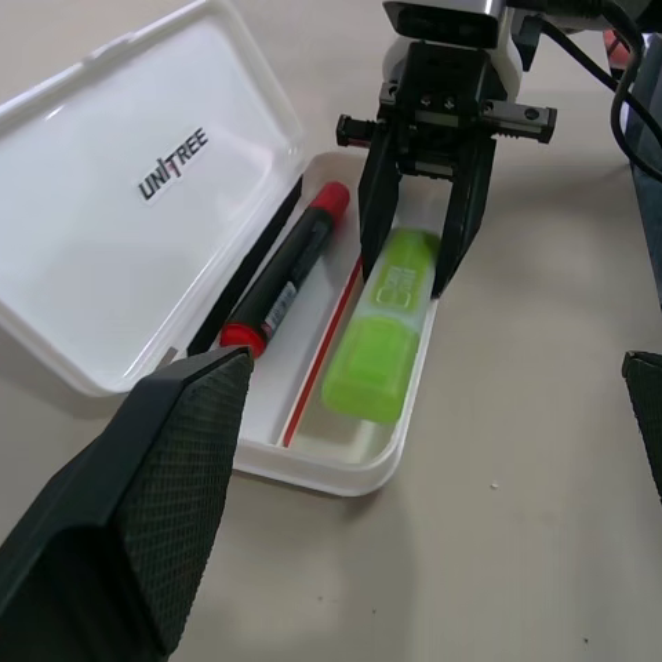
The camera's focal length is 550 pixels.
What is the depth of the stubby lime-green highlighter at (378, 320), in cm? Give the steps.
Physical size: about 2.7 cm
Opposite edges: (353, 314), (419, 332)
Size in the image = sqrt((419 - 353)^2 + (332 - 314)^2) = 68 px
Distance from the camera = focal length * physical size / size in the image = 550 * 2.7 / 68 = 21.8 cm
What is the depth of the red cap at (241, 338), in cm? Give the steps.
Physical size: about 1.9 cm
Opposite edges: (221, 331), (265, 347)
Size in the image = sqrt((265 - 221)^2 + (347 - 331)^2) = 47 px
Distance from the camera = focal length * physical size / size in the image = 550 * 1.9 / 47 = 22.2 cm
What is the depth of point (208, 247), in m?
0.255
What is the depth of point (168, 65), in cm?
24.2
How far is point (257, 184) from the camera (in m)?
0.289
